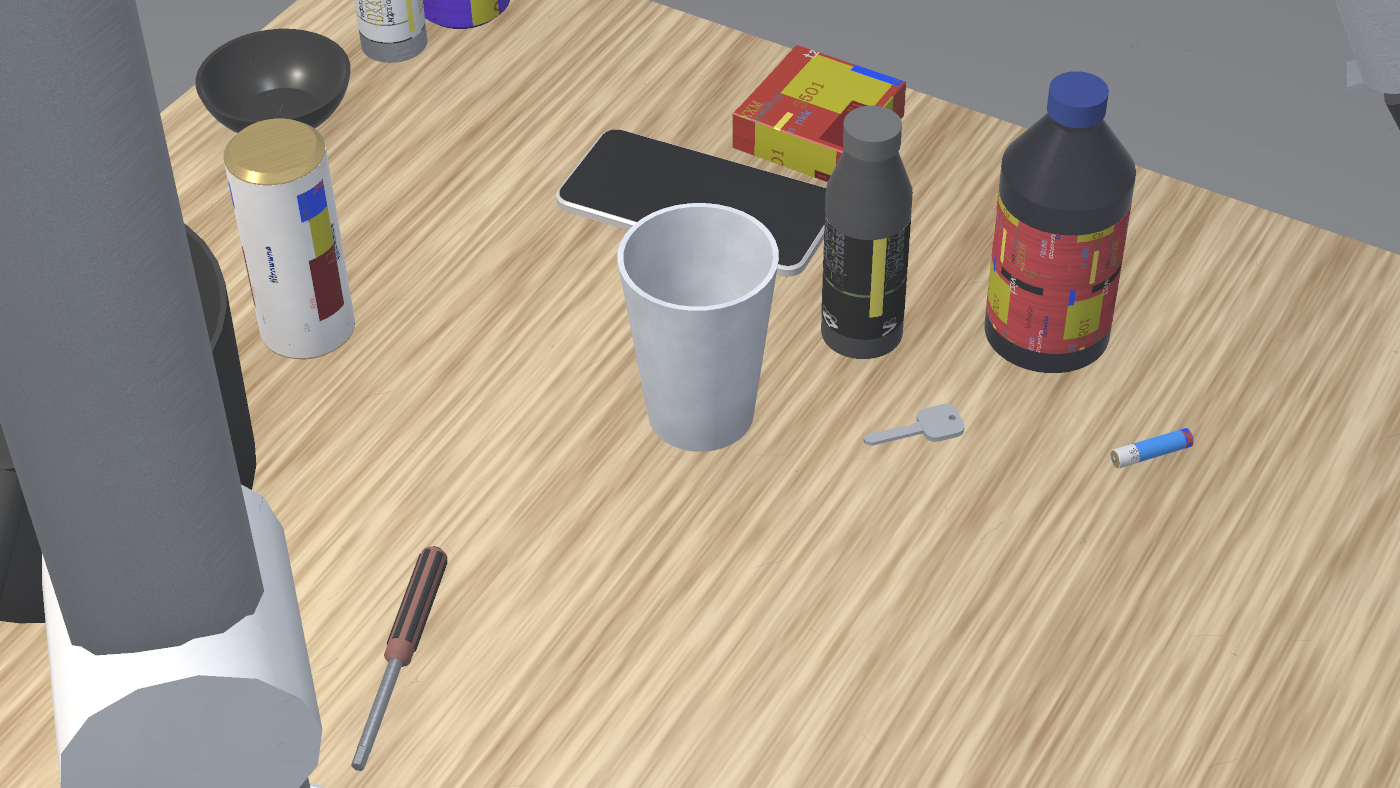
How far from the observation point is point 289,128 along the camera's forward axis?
1.177 meters

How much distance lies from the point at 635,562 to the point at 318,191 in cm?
25.6

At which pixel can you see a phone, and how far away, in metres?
[686, 175], 1.342 metres

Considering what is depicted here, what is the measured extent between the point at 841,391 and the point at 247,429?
31.9cm

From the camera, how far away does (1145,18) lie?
9.665ft

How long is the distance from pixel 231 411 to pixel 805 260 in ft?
1.143

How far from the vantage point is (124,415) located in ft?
2.335

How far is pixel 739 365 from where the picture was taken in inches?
45.15

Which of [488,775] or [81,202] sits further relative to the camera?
[488,775]

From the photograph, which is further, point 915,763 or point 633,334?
point 633,334

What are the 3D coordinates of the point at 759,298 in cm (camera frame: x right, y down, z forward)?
(3.0, -4.8, 111.8)

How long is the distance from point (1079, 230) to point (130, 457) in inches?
23.08

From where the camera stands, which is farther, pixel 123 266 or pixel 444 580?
pixel 444 580

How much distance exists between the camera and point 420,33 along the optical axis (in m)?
1.437

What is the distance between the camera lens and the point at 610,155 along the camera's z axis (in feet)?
4.450

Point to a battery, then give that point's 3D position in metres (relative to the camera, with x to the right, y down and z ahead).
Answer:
[1152,448], at (0.238, 0.029, 1.178)

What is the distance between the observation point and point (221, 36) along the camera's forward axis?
9.662 feet

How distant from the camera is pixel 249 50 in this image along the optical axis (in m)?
1.408

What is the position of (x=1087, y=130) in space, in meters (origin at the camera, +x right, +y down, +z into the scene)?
(0.197, -0.134, 1.140)
